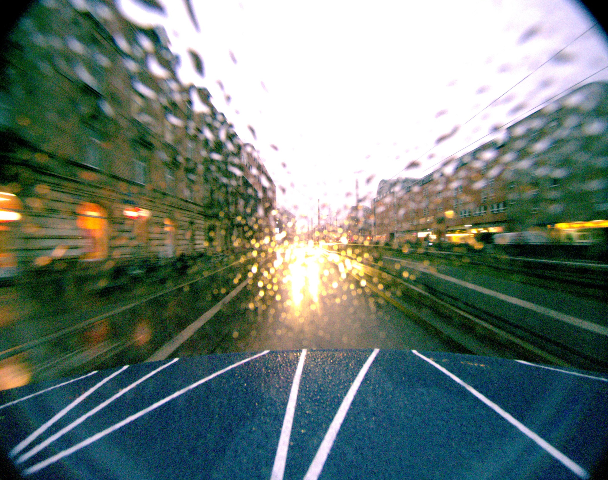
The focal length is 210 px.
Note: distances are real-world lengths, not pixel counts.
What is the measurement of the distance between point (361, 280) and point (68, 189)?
13.2 m

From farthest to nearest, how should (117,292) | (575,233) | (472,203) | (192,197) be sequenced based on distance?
(472,203), (575,233), (192,197), (117,292)

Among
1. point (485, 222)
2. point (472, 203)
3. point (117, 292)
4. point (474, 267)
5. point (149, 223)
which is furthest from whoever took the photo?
point (472, 203)

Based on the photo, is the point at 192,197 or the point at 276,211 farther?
the point at 276,211

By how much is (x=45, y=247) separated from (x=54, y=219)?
118 centimetres

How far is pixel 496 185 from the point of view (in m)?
38.0

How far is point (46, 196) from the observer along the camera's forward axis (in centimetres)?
865

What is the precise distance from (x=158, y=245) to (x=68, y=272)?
19.2 feet

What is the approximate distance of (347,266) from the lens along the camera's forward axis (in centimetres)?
1214

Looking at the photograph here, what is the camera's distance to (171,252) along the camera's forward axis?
56.8 feet

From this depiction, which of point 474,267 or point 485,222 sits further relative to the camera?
point 485,222

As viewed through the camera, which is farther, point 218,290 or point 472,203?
point 472,203

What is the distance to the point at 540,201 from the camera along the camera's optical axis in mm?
30241

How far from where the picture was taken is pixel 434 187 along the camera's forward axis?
185 ft

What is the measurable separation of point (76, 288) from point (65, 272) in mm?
1968

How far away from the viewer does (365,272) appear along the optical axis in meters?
8.77

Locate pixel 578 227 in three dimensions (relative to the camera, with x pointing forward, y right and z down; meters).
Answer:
(26.17, 33.52, -1.83)

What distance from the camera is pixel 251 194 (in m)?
42.9

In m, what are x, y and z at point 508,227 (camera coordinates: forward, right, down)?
(36.72, 35.04, -2.48)

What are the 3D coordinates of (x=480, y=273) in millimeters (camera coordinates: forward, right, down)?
(10161, 8354, 1478)

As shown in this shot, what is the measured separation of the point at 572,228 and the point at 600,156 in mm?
8419

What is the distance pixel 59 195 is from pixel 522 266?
22207mm

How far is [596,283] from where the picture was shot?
25.4ft
